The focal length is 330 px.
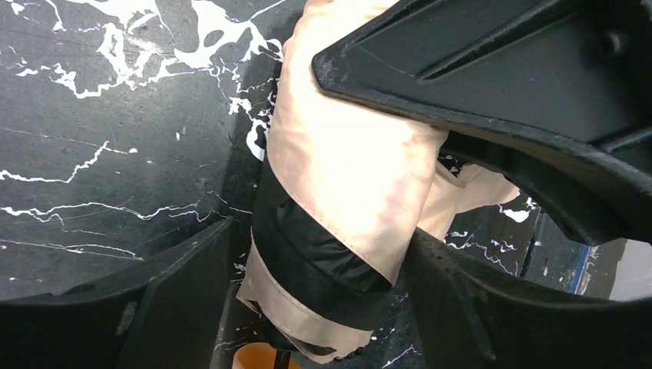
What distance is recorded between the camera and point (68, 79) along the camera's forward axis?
119 millimetres

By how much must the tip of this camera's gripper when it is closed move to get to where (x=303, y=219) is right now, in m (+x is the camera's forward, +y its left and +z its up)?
(-0.037, 0.003, 0.007)

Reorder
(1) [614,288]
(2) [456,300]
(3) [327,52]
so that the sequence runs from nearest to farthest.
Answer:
1. (2) [456,300]
2. (3) [327,52]
3. (1) [614,288]

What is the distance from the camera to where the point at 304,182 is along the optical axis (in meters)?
0.112

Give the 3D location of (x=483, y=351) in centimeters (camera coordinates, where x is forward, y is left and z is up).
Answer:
(7.1, -3.5, -3.6)

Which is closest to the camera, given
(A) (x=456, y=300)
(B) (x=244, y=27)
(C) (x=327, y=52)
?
(A) (x=456, y=300)

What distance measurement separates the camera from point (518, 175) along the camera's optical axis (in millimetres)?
129

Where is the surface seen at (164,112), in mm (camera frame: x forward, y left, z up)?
(133, 63, 30)

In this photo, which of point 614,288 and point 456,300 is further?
point 614,288

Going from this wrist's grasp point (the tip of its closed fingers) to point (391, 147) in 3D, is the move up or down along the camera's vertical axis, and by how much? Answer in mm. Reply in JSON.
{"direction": "up", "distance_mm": 31}

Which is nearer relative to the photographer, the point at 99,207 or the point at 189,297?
the point at 189,297

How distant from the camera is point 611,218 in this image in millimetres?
120

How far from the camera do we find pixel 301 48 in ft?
0.381

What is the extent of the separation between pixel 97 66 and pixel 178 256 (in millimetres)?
80

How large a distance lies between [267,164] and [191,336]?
0.061 meters

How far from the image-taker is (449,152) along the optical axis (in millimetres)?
137

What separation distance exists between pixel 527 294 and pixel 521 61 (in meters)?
0.064

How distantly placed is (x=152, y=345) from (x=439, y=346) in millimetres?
77

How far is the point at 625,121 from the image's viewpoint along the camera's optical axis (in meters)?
0.082

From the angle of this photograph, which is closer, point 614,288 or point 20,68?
point 20,68

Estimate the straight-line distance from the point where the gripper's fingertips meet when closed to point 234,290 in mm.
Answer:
49

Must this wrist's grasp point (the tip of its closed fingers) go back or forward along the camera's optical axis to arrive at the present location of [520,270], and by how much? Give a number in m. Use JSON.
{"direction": "forward", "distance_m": 0.091}

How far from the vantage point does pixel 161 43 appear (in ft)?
0.423

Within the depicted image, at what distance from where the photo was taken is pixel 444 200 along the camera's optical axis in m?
0.138

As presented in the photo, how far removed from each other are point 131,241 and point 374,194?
3.96 inches

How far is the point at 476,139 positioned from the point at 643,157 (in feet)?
0.190

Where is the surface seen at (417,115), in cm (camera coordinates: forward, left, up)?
(10.2, -3.0, 2.2)
